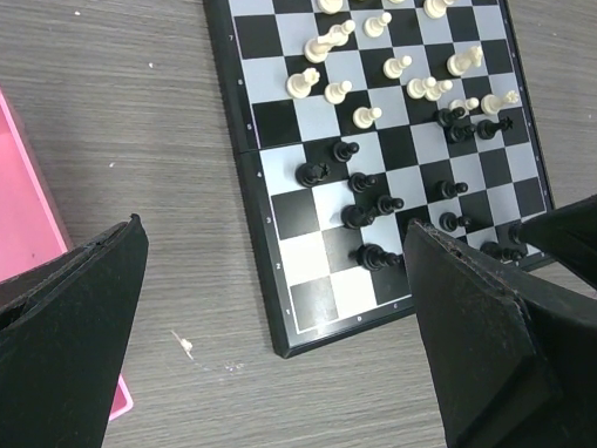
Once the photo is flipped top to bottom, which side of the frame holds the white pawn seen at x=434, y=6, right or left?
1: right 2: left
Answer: 1: right
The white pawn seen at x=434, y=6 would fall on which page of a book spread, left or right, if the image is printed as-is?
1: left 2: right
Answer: 2: right
